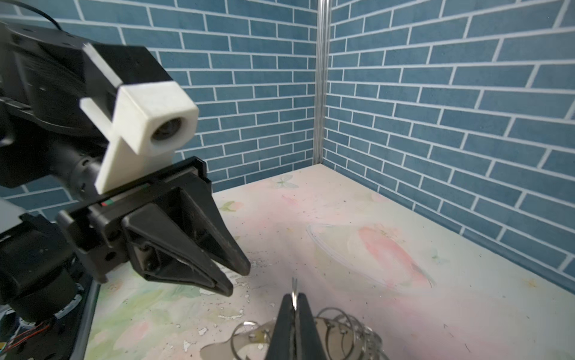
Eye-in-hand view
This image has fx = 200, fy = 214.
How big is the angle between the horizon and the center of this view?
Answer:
approximately 26 degrees
